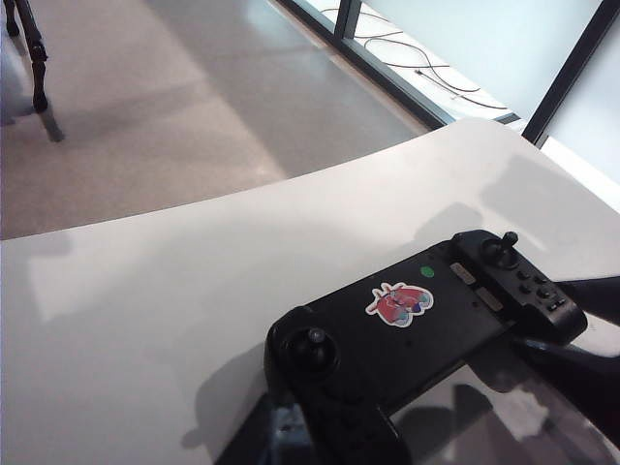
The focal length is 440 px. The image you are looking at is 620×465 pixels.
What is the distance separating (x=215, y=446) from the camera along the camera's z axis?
24.2 centimetres

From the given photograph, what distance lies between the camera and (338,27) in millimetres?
2164

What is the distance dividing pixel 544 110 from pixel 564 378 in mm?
1340

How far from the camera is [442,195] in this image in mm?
430

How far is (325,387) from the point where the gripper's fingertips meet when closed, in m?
0.146

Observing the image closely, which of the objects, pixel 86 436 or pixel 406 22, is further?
pixel 406 22

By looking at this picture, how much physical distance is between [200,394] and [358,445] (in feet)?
0.325

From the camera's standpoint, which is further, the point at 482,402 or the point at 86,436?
the point at 482,402

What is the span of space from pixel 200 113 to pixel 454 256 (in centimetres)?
146.9

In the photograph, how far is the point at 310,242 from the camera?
14.02 inches

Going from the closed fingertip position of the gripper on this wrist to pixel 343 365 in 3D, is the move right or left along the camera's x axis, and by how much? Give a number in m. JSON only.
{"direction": "right", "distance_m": 0.023}

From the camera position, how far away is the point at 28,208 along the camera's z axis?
1192 mm

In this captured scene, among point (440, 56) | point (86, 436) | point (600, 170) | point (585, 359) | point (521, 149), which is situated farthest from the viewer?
point (440, 56)

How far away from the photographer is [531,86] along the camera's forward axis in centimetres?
145.3

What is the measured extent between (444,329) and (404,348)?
0.034 metres

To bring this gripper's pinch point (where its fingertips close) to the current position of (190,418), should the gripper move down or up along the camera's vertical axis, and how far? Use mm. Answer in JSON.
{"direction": "down", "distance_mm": 66}

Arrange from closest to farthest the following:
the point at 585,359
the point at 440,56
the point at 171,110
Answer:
the point at 585,359, the point at 171,110, the point at 440,56

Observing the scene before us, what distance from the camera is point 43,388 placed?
244mm

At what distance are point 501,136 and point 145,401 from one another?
0.467m

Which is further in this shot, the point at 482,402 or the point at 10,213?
the point at 10,213

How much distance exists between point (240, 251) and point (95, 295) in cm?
10.2

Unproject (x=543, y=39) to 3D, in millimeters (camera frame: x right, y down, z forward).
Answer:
(698, -602, 1368)

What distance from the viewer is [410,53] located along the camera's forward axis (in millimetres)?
2186

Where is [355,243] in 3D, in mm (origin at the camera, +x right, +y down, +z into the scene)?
(31, 8, 365)

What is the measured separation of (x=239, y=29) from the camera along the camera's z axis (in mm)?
2143

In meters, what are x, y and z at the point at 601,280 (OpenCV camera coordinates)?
(0.201, 0.033, 0.314)

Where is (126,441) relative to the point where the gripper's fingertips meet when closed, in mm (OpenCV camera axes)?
(-93, 73, 140)
